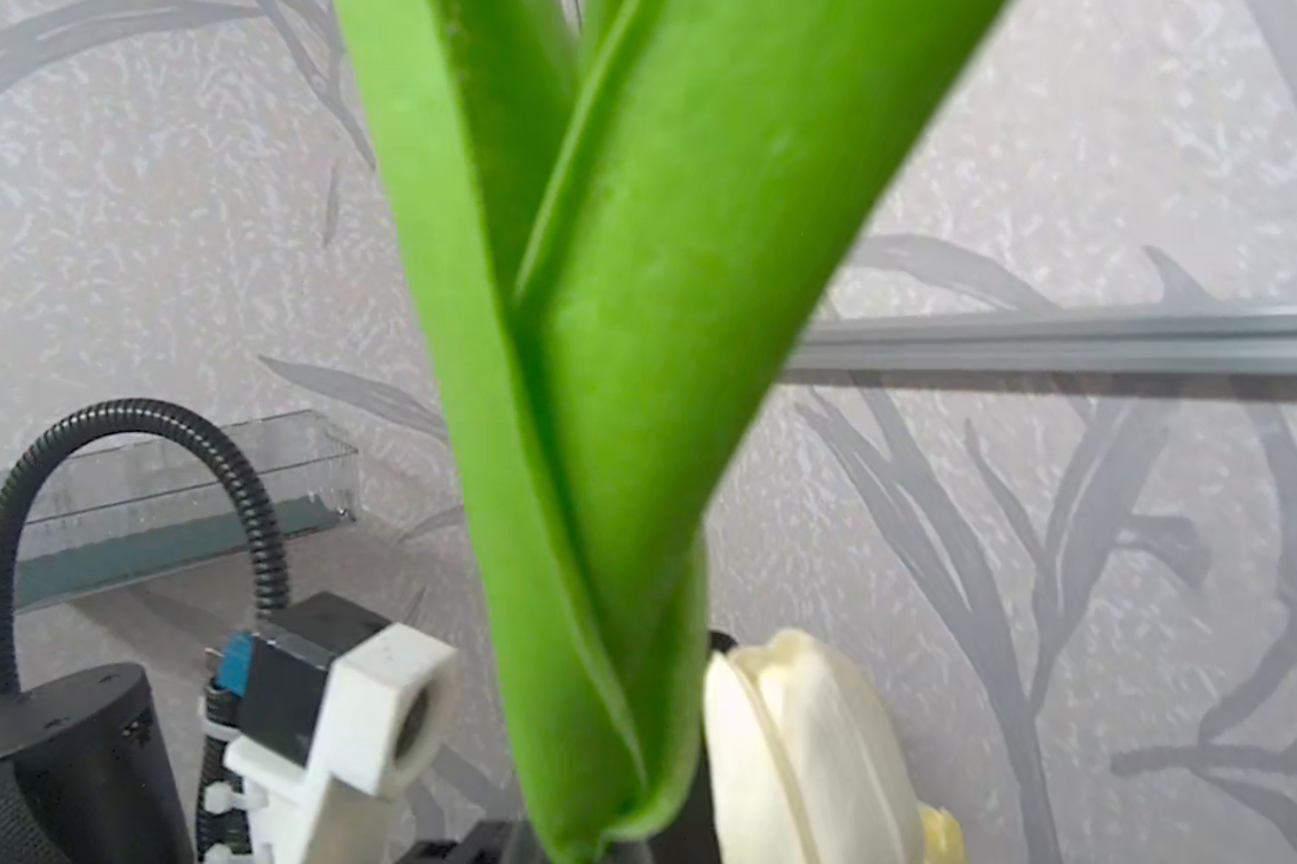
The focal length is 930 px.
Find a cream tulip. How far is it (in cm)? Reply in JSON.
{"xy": [804, 752], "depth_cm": 15.4}
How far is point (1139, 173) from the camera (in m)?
0.509
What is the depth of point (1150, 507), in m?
0.535
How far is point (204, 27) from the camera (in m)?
0.777
